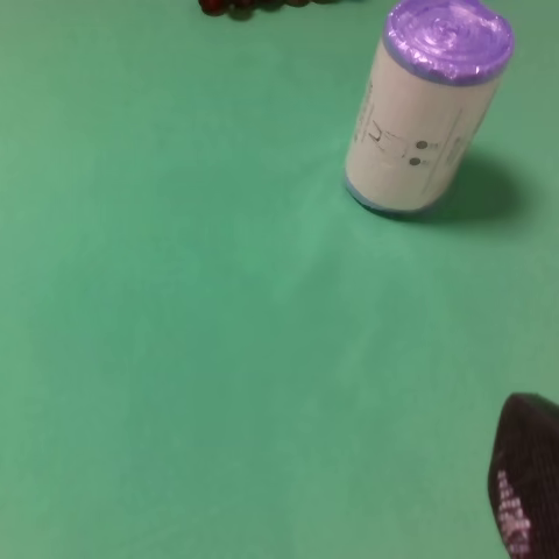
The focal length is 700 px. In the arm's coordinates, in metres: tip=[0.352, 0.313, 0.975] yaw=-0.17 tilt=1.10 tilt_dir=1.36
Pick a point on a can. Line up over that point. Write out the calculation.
Can: at (412, 117)
Spot straight below the gripper: below the image
Offset right in the image ~ 0.116 m
Offset up in the image ~ 0.236 m
Image right, in the arm's axes = (cos(yaw), sin(yaw)) = (cos(-0.17), sin(-0.17)) = (0.986, -0.169)
Image up, in the arm's axes = (-sin(yaw), cos(yaw)) = (0.169, 0.986)
Move = offset right * image right + offset up * image up = 0.116 * (0.986, -0.169) + 0.236 * (0.169, 0.986) = (0.154, 0.213) m
Target = tip + move = (0.352, 0.313) + (0.154, 0.213) = (0.506, 0.526) m
Length of the move = sqrt(0.154**2 + 0.213**2) = 0.263 m
Lined up before moving (within 0.02 m)? 0.263 >= 0.02, so no
